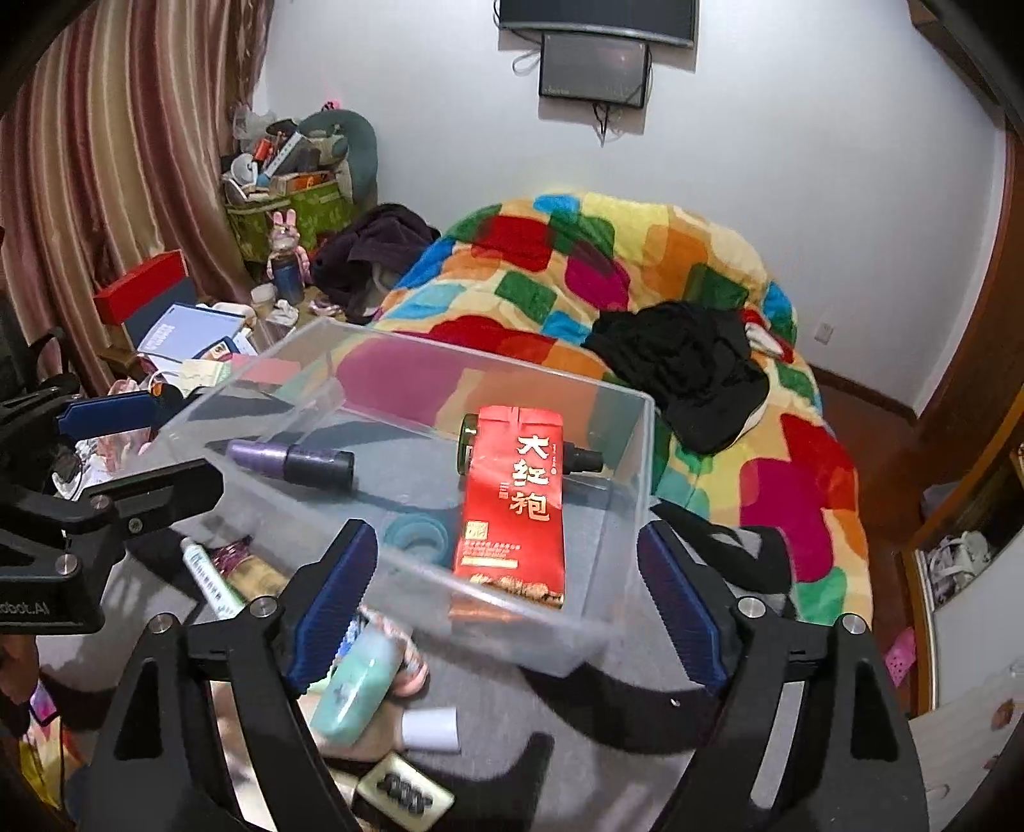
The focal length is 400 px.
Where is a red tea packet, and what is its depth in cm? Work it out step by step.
Location: (516, 506)
Edges: (464, 495), (562, 510)
Apparent size = √((562 − 464)² + (510 − 495)²) = 99 px
True size ≈ 5.4 cm
Distance from the camera = focal length × true size ÷ apparent size = 400 × 5.4 ÷ 99 = 21.8 cm
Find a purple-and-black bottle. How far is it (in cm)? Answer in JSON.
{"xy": [292, 461], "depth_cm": 22.2}
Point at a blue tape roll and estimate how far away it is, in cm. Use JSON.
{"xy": [416, 535], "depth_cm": 22.4}
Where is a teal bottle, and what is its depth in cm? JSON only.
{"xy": [359, 692], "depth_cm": 13.3}
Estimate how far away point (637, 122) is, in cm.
112.2
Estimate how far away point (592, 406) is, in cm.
25.2
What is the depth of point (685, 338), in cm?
57.9
